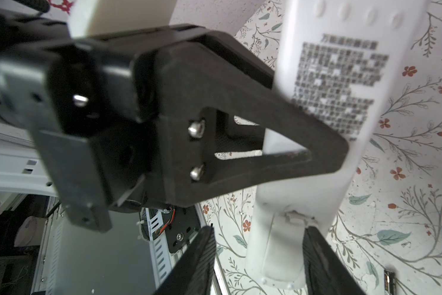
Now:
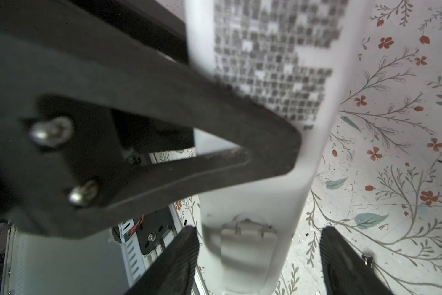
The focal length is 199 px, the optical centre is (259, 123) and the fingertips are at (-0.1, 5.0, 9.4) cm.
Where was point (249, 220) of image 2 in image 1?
[295, 211]
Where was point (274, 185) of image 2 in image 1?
[321, 181]
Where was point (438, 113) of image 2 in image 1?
out of view
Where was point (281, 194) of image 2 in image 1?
[326, 190]
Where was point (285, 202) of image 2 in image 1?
[328, 197]
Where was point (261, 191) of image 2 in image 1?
[310, 186]
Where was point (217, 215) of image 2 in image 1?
[272, 204]
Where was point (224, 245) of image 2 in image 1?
[274, 230]
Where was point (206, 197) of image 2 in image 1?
[266, 187]
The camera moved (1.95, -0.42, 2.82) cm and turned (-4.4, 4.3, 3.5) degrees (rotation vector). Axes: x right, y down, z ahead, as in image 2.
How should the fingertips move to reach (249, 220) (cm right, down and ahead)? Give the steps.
In image 1: (295, 211)
Lens distortion: small
Without the rotation = (295, 211) rotated by (4.4, -4.3, -3.5) degrees = (284, 191)
Parallax in x = 284 - 249 = 35 px
Pixels from centre = 284 - 259 = 25 px
Depth = (focal length * move right - pixels from centre * move ahead) / parallax = (199 * 1.95 - 25 * 2.82) / 35 = (388.05 - 70.5) / 35 = 317.55 / 35 = 9.1 cm
Right of the camera: about -0.5 cm
Down from the camera: about 4.1 cm
From the fingertips = (right, down, depth) - fingertips = (-0.5, 4.1, 9.1) - (-0.1, 5.0, 9.4) = (-0.4, -0.9, -0.3) cm
Would the fingertips close on that exact spot? yes
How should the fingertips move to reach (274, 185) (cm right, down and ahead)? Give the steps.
In image 1: (321, 181)
Lens distortion: small
Without the rotation = (321, 181) rotated by (4.4, -4.3, -3.5) degrees = (307, 160)
Parallax in x = 307 - 274 = 33 px
Pixels from centre = 307 - 259 = 48 px
Depth = (focal length * move right - pixels from centre * move ahead) / parallax = (199 * 1.95 - 48 * 2.82) / 33 = (388.05 - 135.36) / 33 = 252.69 / 33 = 7.7 cm
Right of the camera: about 0.6 cm
Down from the camera: about 2.2 cm
From the fingertips = (right, down, depth) - fingertips = (0.6, 2.2, 7.7) - (-0.1, 5.0, 9.4) = (0.7, -2.8, -1.7) cm
Would the fingertips close on that exact spot? no
